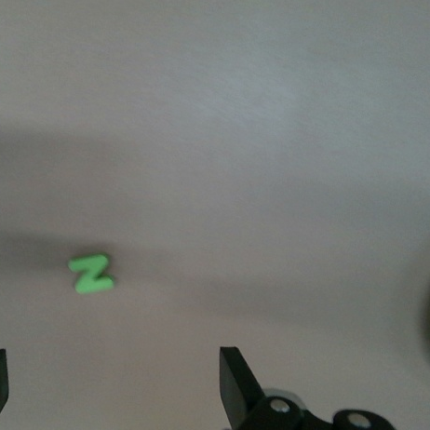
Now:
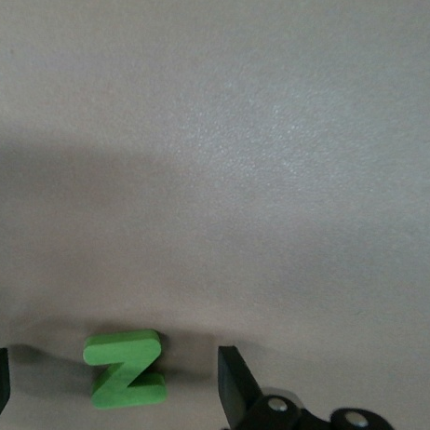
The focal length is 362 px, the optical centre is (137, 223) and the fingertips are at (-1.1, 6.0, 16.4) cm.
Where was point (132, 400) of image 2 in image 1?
[96, 286]
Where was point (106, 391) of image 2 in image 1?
[81, 283]
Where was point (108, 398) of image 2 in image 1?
[82, 287]
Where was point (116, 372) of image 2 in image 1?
[86, 273]
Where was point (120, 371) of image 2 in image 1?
[88, 272]
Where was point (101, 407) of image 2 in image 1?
[80, 291]
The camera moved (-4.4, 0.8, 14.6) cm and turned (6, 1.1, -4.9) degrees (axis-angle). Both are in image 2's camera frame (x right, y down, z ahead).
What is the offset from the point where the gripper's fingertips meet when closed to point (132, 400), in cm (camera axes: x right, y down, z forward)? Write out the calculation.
Same point in image 1: (96, 286)
Lens distortion: small
With the camera's turn undone = (96, 286) rotated by (-6, -1.1, 4.9) degrees = (81, 322)
Disparity in y = 322 - 400 = -78 px
Pixels from centre = 322 - 223 = 99 px
Depth = (focal length × move down - pixels from centre × move ahead) / disparity = (362 × 0.8 - 99 × 14.6) / (-78) = (289.6 - 1445.4) / (-78) = -1155.8 / (-78) = 14.8 cm
Right of the camera = (x - centre x) × depth / focal length = (132 - 137) × 14.8 / 362 = -0.2 cm
Down from the camera = (y - centre y) × depth / focal length = (400 - 223) × 14.8 / 362 = 7.2 cm
From the fingertips = (right, down, depth) - fingertips = (-0.2, 7.2, 14.8) - (-1.1, 6.0, 16.4) = (0.9, 1.2, -1.6) cm
Is that point where the fingertips would close? maybe
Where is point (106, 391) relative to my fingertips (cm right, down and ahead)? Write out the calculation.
Same point in image 1: (81, 283)
Lens distortion: small
With the camera's turn undone = (81, 283) rotated by (-6, -1.1, 4.9) degrees = (66, 318)
Disparity in y = 318 - 391 = -73 px
Pixels from centre = 318 - 223 = 95 px
Depth = (focal length × move down - pixels from centre × move ahead) / disparity = (362 × 0.8 - 95 × 14.6) / (-73) = (289.6 - 1387) / (-73) = -1097.4 / (-73) = 15.0 cm
Right of the camera = (x - centre x) × depth / focal length = (106 - 137) × 15.0 / 362 = -1.3 cm
Down from the camera = (y - centre y) × depth / focal length = (391 - 223) × 15.0 / 362 = 7.0 cm
From the fingertips = (right, down, depth) - fingertips = (-1.3, 7.0, 15.0) - (-1.1, 6.0, 16.4) = (-0.2, 1.0, -1.4) cm
Is that point where the fingertips would close? yes
